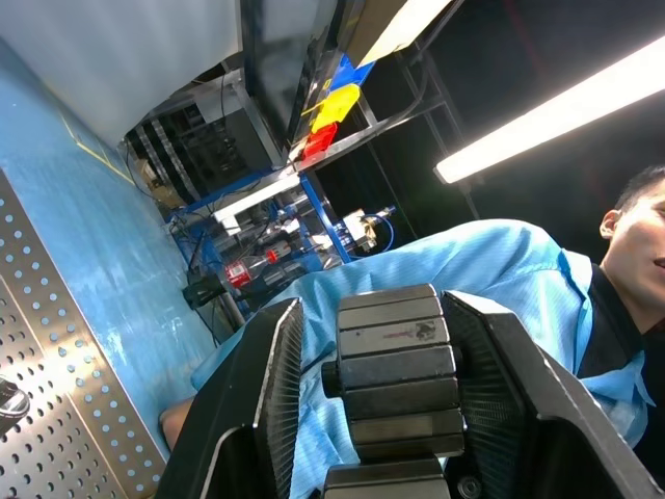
Weighing the surface at (x=89, y=398) against the dark ribbed roller seen at (x=401, y=368) for camera distance, the nearer is the dark ribbed roller seen at (x=401, y=368).
The distance from the camera to the surface at (x=336, y=111) exceeds that to the surface at (x=158, y=460) by 0.644 metres.
In this image, the depth of the surface at (x=85, y=337) is roughly 0.360 metres.
Seen from the camera, the surface at (x=615, y=209) lies at a depth of 0.694 metres.
The surface at (x=498, y=228) appears at a camera distance of 0.644 metres.
Along the camera's viewing axis, the surface at (x=405, y=260) is 0.628 metres out.
The dark ribbed roller seen at (x=401, y=368) and the surface at (x=89, y=398) sit about 0.357 metres from each other.
